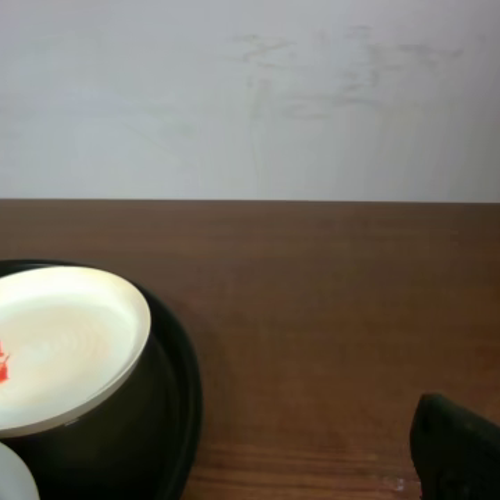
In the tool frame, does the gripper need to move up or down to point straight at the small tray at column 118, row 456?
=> You'd move down.
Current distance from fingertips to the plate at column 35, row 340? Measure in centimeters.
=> Approximately 31.4 cm.
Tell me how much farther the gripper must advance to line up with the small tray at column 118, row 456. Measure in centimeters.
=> 12.8 cm along the approach axis.
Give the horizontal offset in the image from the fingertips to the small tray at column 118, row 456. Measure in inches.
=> Best guess: 1.9 in to the left.
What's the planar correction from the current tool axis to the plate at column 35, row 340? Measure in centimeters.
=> Move the gripper 13.4 cm to the left and 15.6 cm down.
